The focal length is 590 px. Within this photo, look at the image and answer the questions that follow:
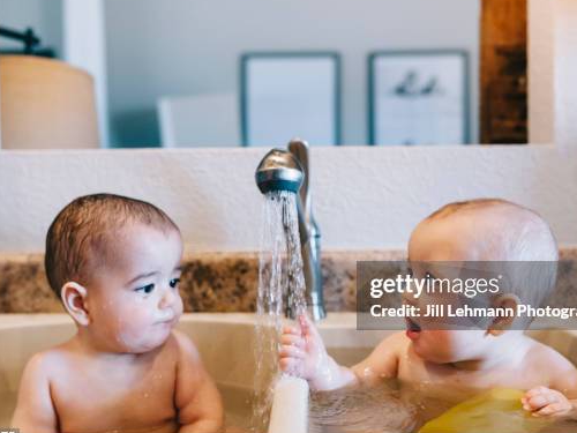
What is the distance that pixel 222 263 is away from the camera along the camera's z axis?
102 cm

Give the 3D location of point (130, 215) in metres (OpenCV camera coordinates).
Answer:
(-0.21, 0.00, 0.79)

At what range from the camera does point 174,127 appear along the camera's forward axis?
98.0 inches

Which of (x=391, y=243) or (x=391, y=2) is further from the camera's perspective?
(x=391, y=2)

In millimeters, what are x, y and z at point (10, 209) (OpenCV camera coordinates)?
(-512, -13, 1096)

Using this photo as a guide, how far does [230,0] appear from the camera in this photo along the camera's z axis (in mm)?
2586

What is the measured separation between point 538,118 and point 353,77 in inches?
58.0

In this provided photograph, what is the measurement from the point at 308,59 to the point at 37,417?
199 centimetres

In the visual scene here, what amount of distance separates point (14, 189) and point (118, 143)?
1.50m

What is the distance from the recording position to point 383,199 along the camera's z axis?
108 cm

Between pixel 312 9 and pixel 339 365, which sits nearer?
pixel 339 365

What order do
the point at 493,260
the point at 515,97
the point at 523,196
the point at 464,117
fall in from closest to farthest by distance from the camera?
the point at 493,260 < the point at 523,196 < the point at 515,97 < the point at 464,117

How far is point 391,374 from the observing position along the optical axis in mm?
855

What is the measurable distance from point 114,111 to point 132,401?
6.47 ft

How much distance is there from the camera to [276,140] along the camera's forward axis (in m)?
2.47

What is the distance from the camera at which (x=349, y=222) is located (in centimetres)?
108

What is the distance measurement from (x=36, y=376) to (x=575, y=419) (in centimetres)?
67

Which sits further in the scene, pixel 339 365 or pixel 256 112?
pixel 256 112

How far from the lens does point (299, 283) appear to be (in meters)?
0.93

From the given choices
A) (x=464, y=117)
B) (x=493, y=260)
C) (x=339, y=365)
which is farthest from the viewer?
(x=464, y=117)

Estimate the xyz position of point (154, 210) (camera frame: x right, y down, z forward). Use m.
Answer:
(-0.19, -0.01, 0.82)

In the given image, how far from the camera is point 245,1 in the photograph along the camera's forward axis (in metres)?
2.58

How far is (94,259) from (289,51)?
1.92m
